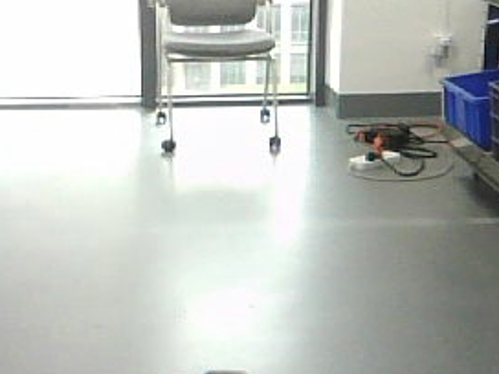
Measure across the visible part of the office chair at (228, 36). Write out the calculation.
Real size: about 49.0 cm
Edge pixels: (162, 40), (272, 35)
Apparent size = sqrt((272 - 162)^2 + (40 - 35)^2) = 110 px
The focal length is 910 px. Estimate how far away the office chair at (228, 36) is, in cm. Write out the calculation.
Depth = focal length * real size / apparent size = 910 * 49.0 / 110 = 405.4 cm
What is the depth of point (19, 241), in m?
2.771
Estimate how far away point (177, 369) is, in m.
2.016
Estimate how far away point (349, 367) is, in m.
2.016
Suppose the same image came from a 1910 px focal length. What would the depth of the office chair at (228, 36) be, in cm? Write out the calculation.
Depth = focal length * real size / apparent size = 1910 * 49.0 / 110 = 850.8 cm
